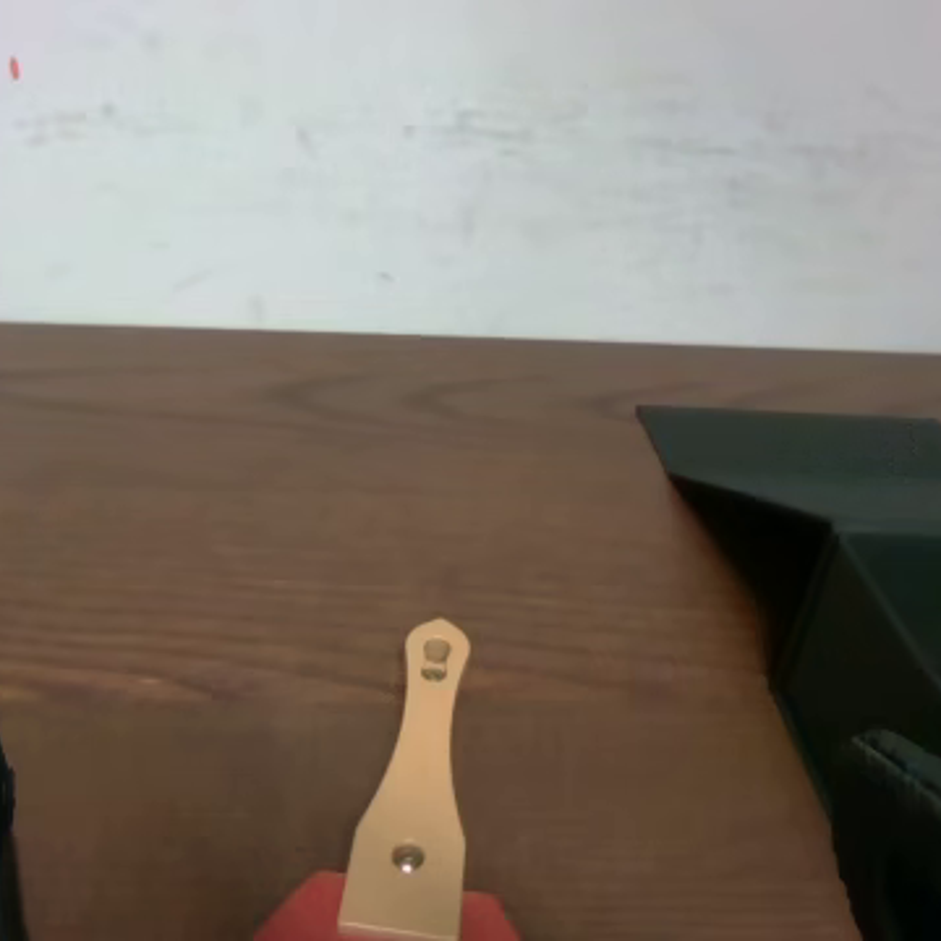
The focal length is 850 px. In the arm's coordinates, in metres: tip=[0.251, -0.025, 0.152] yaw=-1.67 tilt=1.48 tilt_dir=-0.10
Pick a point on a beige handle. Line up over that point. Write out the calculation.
Beige handle: pixel (401, 903)
Where the gripper would land: below the picture
Error right in the picture ≈ 0.003 m
Error up in the picture ≈ 0.076 m
Picture right, in the arm's axes = (cos(yaw), sin(yaw)) = (cos(-1.67), sin(-1.67)) = (-0.099, -0.995)
Picture up, in the arm's axes = (-sin(yaw), cos(yaw)) = (0.995, -0.099)
Move = error right × picture right + error up × picture up = 0.003 × (-0.099, -0.995) + 0.076 × (0.995, -0.099) = (0.075, -0.011) m
Goal = tip + move = (0.251, -0.025) + (0.075, -0.011) = (0.326, -0.036) m
Distance to move = √(0.075² + (-0.011)²) = 0.076 m
Lined up already (within 0.02 m)? 0.076 ≥ 0.02, so no
